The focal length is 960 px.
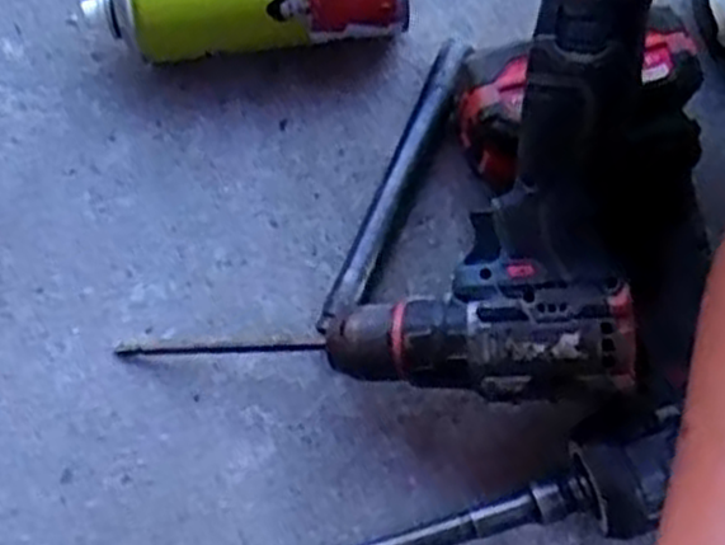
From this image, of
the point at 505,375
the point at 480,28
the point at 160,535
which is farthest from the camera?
the point at 480,28

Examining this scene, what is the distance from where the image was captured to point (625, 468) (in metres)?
0.455

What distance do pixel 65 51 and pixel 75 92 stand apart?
25 mm

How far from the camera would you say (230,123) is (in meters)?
0.546

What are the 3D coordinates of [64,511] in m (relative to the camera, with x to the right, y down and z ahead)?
(-0.158, 0.126, 0.503)

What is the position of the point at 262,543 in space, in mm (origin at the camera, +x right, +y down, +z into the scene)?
(-52, 141, 499)

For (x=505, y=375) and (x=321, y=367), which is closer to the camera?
(x=505, y=375)

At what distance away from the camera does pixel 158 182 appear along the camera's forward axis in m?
0.541

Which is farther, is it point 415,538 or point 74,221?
point 74,221

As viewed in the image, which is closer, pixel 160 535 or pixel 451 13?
pixel 160 535

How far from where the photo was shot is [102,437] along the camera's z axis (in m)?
0.512

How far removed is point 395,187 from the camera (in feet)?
1.720

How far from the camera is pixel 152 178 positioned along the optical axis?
0.542m

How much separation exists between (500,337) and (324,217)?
14.0 cm

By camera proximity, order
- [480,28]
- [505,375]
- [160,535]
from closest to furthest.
[505,375]
[160,535]
[480,28]

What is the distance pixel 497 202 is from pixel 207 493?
0.215 m

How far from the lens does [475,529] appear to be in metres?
0.473

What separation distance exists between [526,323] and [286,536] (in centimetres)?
17.2

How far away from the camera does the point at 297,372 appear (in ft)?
1.699

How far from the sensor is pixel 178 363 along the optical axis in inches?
20.49

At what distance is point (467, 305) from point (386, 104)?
150 millimetres

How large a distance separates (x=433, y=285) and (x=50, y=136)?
0.237 metres

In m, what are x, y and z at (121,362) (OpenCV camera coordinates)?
(-0.132, 0.049, 0.521)
